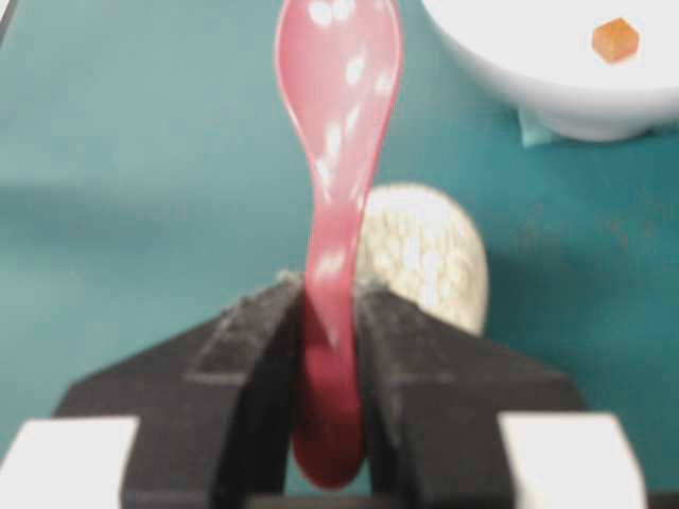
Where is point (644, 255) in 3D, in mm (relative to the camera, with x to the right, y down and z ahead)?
(119, -4, 265)

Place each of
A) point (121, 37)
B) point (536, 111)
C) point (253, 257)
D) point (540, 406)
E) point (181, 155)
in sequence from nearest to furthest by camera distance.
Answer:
point (540, 406) < point (536, 111) < point (253, 257) < point (181, 155) < point (121, 37)

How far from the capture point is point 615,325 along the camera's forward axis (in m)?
0.251

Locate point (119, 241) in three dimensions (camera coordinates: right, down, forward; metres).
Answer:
(-0.101, -0.011, 0.324)

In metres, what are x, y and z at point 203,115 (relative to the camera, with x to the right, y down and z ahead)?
(-0.069, -0.078, 0.360)

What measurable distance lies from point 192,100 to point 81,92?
0.072 m

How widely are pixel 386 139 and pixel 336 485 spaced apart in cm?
20.2

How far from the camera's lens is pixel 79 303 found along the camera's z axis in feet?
1.010

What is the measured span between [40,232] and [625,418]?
272 millimetres

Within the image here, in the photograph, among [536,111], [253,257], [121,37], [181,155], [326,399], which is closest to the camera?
[326,399]

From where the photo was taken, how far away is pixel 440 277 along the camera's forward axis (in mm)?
259

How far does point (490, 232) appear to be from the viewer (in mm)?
284

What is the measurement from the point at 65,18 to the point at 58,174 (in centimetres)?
13.8

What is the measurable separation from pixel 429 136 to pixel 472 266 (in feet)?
0.315

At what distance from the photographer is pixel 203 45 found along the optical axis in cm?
39.2

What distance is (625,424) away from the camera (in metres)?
0.232

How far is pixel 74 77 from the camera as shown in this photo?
0.400 meters

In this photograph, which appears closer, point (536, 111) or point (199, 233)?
point (536, 111)

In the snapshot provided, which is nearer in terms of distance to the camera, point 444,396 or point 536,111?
point 444,396

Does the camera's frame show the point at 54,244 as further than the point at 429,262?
Yes

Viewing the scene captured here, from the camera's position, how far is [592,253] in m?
0.269

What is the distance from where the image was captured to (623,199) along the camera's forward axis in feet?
0.918

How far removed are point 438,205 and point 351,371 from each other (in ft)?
0.403
